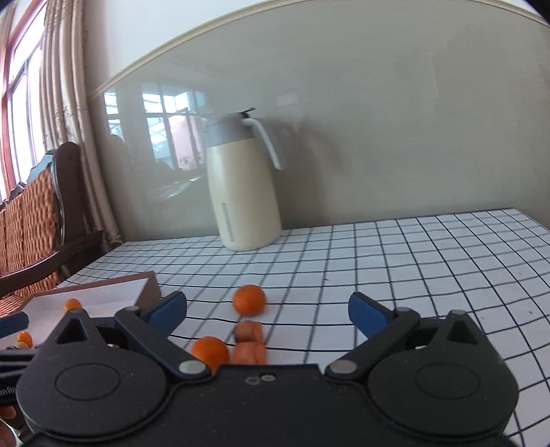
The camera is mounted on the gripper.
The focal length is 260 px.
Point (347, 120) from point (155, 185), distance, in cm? about 55.4 centimeters
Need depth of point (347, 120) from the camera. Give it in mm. about 493 millimeters
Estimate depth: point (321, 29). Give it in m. about 0.428 meters
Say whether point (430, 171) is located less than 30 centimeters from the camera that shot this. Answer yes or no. no
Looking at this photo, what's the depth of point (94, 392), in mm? about 39 millimeters
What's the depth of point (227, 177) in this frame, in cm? about 47.2 centimeters
